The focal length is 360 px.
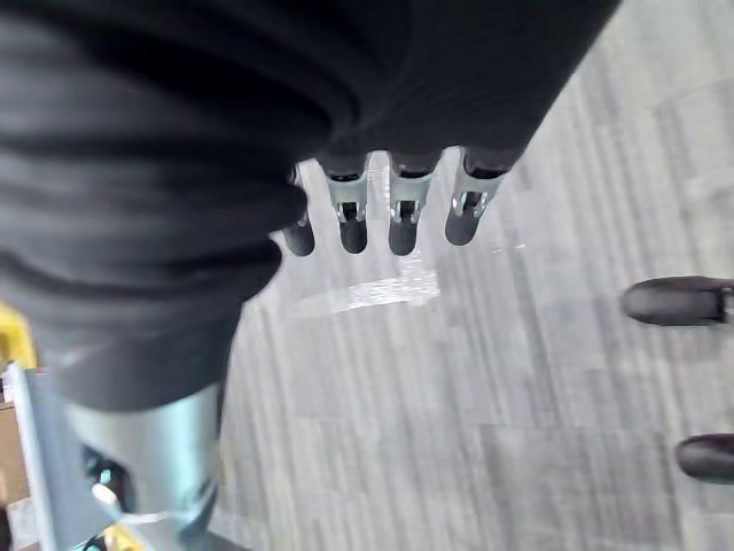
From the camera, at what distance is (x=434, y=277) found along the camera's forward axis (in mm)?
761

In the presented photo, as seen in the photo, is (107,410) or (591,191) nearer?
(107,410)

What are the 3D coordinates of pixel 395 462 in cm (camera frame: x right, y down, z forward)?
(12.0, 43.6, 93.7)

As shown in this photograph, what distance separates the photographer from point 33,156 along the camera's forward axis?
0.052m

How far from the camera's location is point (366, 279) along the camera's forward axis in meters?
0.883

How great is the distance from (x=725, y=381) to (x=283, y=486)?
1.260 m

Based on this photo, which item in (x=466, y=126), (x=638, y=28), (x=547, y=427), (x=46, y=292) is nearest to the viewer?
(x=46, y=292)

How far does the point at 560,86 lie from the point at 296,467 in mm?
1362

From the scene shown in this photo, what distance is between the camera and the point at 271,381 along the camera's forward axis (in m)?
1.262

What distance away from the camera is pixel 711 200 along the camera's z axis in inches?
18.86

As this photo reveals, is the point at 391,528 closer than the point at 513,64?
No

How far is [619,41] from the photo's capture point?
0.515m

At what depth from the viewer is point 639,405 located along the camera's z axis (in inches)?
22.45

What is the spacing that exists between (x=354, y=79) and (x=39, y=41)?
0.046 metres

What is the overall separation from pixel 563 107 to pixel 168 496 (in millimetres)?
702

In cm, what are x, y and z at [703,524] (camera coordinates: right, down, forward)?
(54.4, 35.3, 53.8)

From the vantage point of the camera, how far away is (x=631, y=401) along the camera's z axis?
57.6 cm

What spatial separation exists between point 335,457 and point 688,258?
96.4 cm

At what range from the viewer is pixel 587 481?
637 millimetres

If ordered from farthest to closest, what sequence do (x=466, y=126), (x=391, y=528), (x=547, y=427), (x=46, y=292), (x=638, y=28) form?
(x=391, y=528) → (x=547, y=427) → (x=638, y=28) → (x=466, y=126) → (x=46, y=292)

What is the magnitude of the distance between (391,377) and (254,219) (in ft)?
2.825

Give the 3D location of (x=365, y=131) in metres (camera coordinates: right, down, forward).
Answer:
(0.004, -0.042, 0.094)
